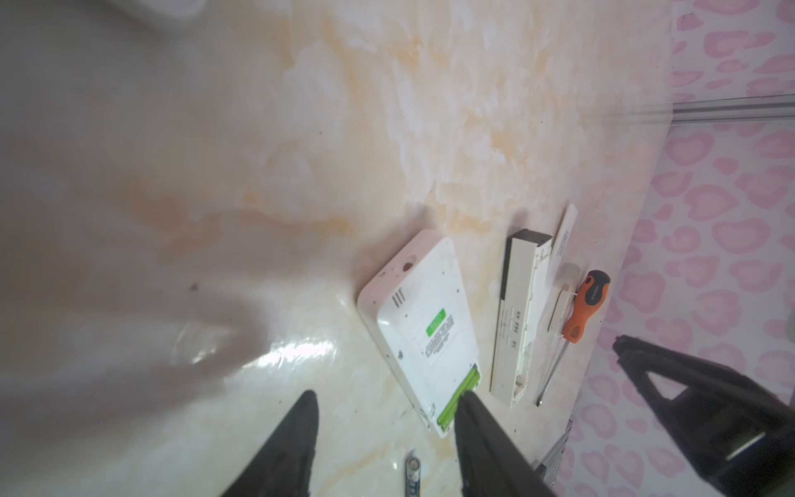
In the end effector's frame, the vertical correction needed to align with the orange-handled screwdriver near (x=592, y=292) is 13.4 centimeters down.
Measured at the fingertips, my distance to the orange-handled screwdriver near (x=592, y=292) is 40.3 centimeters.
